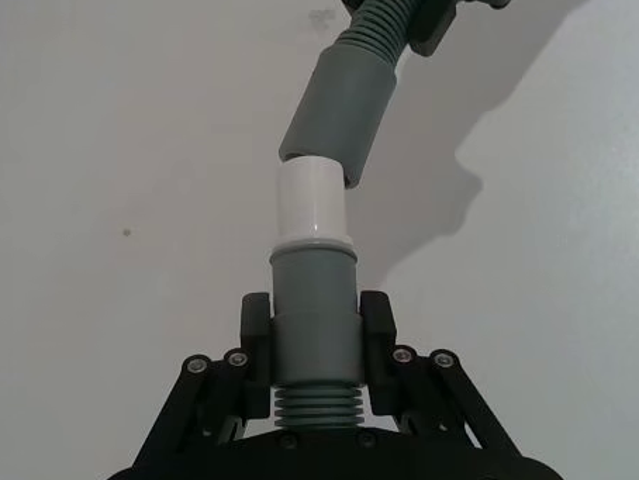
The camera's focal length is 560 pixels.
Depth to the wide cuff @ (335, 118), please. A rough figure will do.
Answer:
16cm
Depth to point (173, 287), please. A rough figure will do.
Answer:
28cm
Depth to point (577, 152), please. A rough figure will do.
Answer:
26cm
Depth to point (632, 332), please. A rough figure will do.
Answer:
23cm
